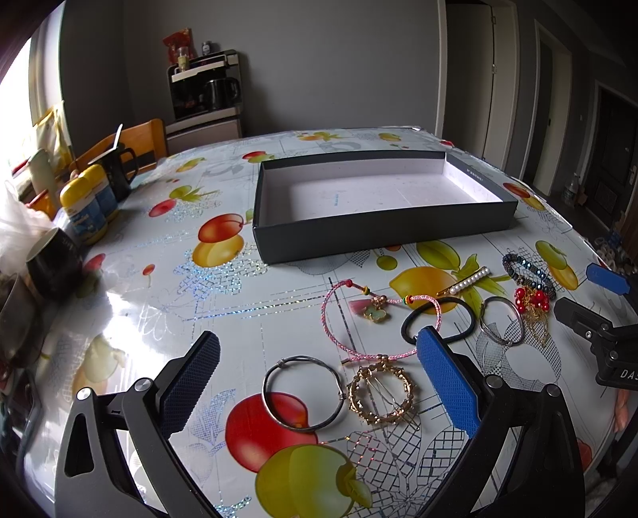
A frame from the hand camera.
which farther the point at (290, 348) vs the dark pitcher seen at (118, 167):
The dark pitcher seen at (118, 167).
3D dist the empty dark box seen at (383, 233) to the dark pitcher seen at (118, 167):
544 millimetres.
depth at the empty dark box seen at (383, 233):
216 millimetres.
